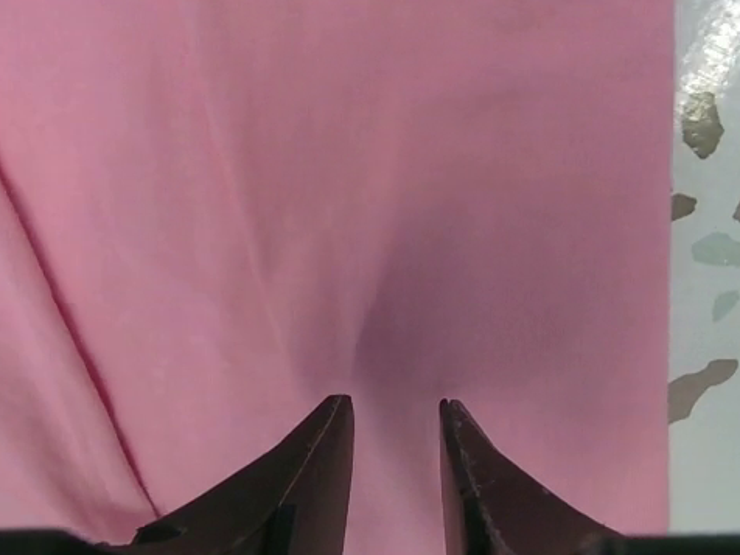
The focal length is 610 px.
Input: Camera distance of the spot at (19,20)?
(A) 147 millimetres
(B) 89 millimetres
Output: (A)
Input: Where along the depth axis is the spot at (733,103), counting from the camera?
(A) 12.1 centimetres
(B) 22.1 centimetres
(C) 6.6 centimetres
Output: (A)
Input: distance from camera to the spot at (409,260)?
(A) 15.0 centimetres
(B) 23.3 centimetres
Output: (A)
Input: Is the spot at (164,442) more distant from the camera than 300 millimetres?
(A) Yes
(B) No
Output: (B)
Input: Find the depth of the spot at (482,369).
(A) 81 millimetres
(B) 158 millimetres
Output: (B)
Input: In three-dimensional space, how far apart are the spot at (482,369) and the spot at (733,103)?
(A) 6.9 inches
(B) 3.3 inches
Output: (B)
